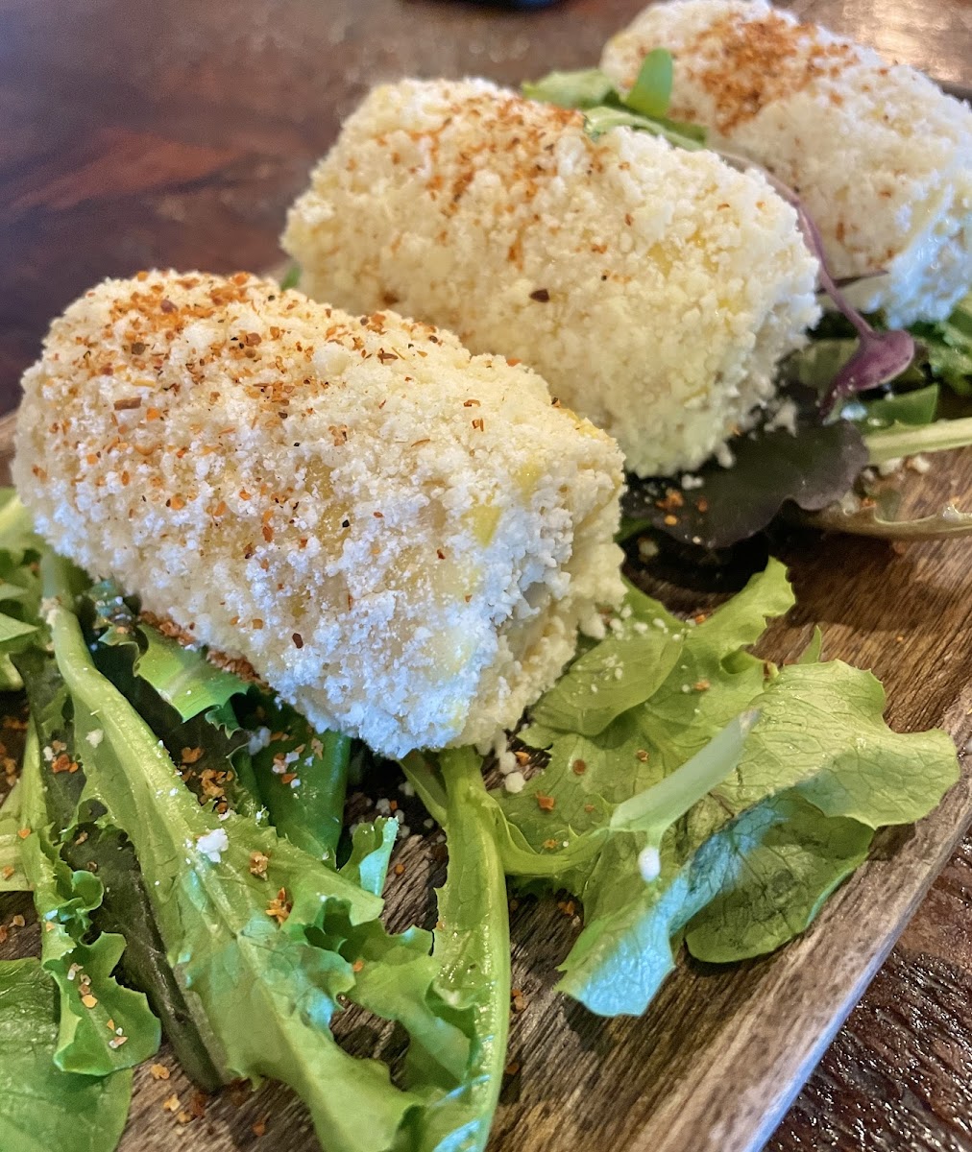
The longest measurement of the corn on the cob at (324, 497) is around 8cm.
A string stretched from the corn on the cob at (324, 497) to the green lettuce leaf at (718, 804) would measure 6cm.
From the image, the width of the corn on the cob at (324, 497) is estimated at 5cm.
Edge to edge, the green lettuce leaf at (718, 804) spans 5cm.
